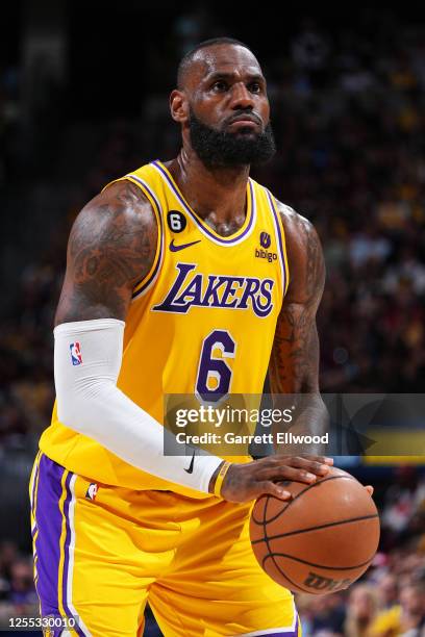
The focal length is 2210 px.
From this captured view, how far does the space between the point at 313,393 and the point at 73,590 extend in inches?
64.2

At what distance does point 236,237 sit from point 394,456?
10840mm

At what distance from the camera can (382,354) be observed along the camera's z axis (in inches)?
889

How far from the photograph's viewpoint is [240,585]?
8.14 m

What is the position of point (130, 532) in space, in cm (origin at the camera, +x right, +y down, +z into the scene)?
(-29, 77, 797)

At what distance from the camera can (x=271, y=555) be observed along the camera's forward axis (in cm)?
740

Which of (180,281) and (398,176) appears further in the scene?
(398,176)

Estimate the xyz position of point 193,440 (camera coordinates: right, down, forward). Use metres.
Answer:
(-0.07, 0.46, 8.31)

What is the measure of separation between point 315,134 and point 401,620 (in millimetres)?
16479

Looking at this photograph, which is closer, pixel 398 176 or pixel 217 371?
pixel 217 371

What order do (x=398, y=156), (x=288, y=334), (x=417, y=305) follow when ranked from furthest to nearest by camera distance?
(x=398, y=156) > (x=417, y=305) > (x=288, y=334)

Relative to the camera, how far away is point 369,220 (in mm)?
26391

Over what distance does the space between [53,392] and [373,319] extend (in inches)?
161

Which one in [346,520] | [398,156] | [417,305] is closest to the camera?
[346,520]

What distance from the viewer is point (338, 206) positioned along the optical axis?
27.6 m

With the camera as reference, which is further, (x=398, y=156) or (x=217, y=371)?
(x=398, y=156)

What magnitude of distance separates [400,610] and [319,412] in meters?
5.89

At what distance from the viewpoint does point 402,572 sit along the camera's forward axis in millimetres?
15758

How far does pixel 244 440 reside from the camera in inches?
335

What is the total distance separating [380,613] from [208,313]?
6.98 meters

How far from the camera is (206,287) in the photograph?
8195mm

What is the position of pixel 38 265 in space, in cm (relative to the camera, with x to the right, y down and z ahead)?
(-243, -73, 3081)

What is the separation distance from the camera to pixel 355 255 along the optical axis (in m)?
25.4
